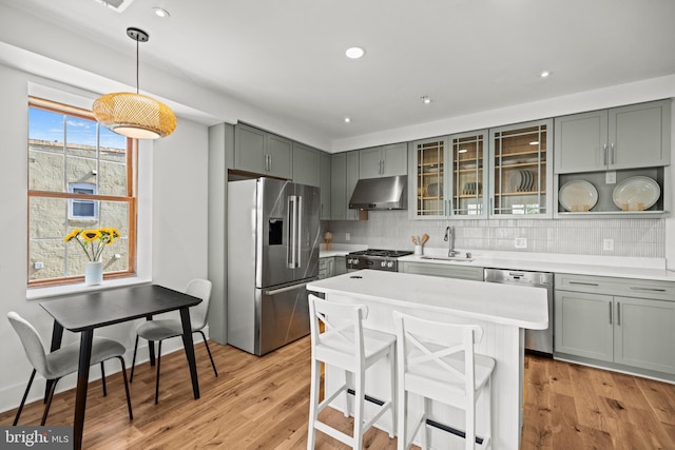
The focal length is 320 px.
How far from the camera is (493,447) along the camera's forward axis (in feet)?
5.35

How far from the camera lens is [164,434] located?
2.01 meters

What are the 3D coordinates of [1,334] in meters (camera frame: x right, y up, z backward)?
(-2.41, -0.79, -2.27)

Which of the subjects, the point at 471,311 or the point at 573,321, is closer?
the point at 471,311

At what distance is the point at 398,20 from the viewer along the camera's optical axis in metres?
2.13

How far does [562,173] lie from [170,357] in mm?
4496

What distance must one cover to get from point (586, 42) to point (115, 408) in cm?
438

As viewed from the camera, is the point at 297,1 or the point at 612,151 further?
the point at 612,151

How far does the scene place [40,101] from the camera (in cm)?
258

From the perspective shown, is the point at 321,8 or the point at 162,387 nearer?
the point at 321,8

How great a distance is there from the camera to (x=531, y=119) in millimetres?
3527

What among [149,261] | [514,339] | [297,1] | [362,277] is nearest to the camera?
[514,339]

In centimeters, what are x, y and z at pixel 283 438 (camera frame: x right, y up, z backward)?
(-34, -134, -198)

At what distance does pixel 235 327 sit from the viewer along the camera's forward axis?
3414mm

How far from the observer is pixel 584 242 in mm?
3477

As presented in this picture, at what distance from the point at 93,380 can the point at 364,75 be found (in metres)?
3.58

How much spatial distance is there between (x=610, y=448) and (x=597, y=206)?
245 cm

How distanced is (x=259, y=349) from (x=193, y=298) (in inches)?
40.1

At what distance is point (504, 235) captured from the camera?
13.0 feet

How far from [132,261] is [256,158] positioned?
1.71m

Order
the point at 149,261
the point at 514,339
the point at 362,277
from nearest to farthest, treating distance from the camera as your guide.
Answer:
the point at 514,339
the point at 362,277
the point at 149,261

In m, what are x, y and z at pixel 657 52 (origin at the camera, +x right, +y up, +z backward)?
(2.53, 1.37, -2.50)

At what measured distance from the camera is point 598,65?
106 inches
